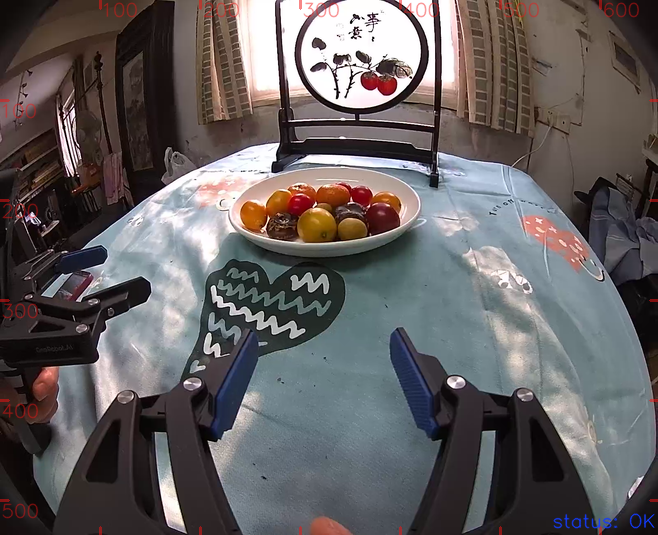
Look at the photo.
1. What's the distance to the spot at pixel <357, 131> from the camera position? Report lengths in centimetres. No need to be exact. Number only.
105
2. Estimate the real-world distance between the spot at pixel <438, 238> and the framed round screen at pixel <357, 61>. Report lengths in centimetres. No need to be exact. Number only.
41
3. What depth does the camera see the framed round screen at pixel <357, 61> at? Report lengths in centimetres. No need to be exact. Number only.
39
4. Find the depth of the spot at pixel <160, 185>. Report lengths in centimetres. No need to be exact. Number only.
134
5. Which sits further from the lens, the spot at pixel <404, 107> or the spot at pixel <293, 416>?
spot at pixel <404, 107>
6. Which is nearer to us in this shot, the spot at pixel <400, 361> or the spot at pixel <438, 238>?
spot at pixel <400, 361>
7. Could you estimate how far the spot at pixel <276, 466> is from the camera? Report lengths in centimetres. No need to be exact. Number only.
12
